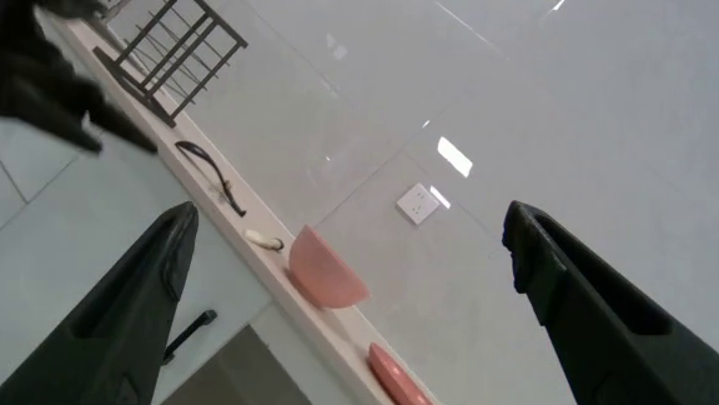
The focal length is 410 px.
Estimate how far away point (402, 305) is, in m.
1.07
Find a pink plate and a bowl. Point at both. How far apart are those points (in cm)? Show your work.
Pink plate: at (411, 400), depth ≈ 53.0 cm
Bowl: at (325, 280), depth ≈ 56.5 cm
Offset across the image ≈ 18.9 cm
Depth offset = 56.5 - 53.0 = 3.5 cm
Straight-line distance = √(offset across the image² + depth offset²) = √(18.9² + 3.5²) = 19.2 cm
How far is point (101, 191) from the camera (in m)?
0.62
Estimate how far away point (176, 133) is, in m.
0.80
